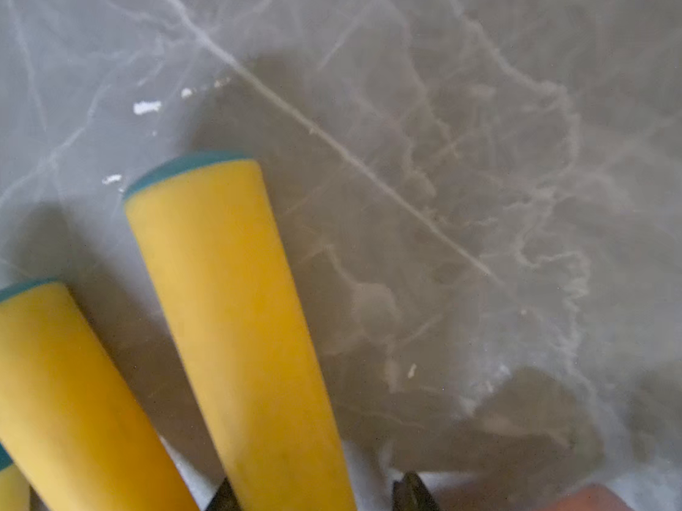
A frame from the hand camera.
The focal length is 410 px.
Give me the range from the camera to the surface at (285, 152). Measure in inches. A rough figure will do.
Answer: 3 inches
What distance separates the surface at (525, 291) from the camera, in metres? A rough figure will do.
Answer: 0.09 metres
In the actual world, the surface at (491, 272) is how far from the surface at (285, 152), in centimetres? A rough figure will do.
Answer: 5 centimetres
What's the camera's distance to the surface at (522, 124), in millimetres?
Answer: 84 millimetres
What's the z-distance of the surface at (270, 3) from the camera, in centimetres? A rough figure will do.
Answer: 8 centimetres
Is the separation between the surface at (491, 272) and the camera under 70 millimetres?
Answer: no
